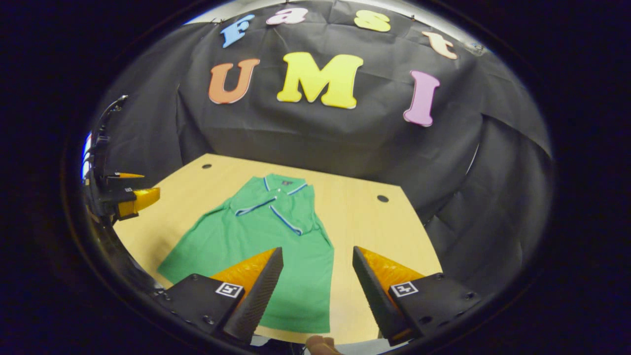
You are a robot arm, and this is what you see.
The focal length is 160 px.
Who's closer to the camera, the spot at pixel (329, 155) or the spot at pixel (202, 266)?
spot at pixel (202, 266)

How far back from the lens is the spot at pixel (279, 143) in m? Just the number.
0.730

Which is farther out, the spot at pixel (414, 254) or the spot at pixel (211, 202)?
spot at pixel (211, 202)

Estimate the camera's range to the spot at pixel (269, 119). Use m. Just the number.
0.670

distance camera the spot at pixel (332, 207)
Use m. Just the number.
0.544

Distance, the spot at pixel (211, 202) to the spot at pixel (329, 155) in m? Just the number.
0.551

